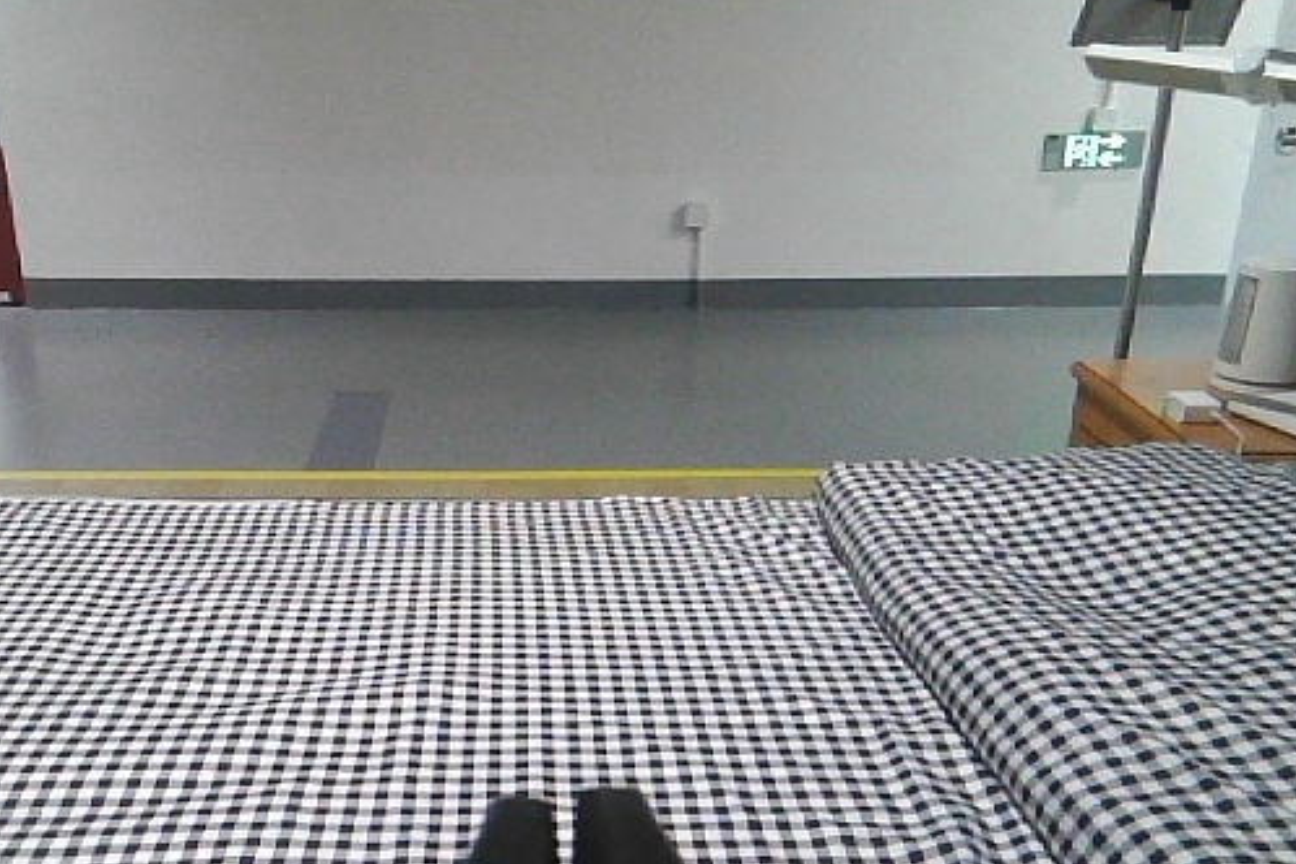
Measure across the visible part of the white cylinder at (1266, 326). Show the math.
Actual size ≈ 17.4 cm
Edges: (1259, 383), (1275, 261)
Size in the image = √((1275 - 1259)² + (383 - 261)²) = 123 px
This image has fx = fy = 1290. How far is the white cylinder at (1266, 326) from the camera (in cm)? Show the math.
Distance = focal length · actual size / size in the image = 1290 · 17.4 / 123 = 182.5 cm
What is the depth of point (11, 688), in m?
1.099
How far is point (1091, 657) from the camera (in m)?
1.002
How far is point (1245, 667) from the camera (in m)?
0.993
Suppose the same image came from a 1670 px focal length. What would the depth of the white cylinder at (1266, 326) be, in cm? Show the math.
Distance = focal length · actual size / size in the image = 1670 · 17.4 / 123 = 236.2 cm
